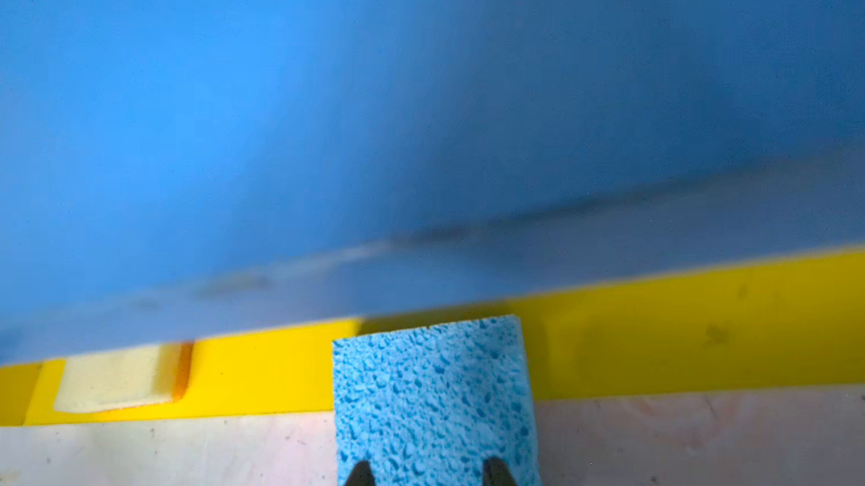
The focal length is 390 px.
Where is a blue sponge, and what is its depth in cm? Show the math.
Location: (431, 388)
Edge pixels: (338, 471), (536, 444)
Size in pixels = sqrt((536 - 338)^2 + (471 - 444)^2) = 200 px
Physical size: about 6.6 cm
Depth = focal length * physical size / size in pixels = 390 * 6.6 / 200 = 12.9 cm
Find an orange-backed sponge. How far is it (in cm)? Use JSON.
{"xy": [134, 376], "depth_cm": 18.6}
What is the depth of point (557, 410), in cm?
14.7
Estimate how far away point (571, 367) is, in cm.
13.9
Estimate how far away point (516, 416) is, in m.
0.120
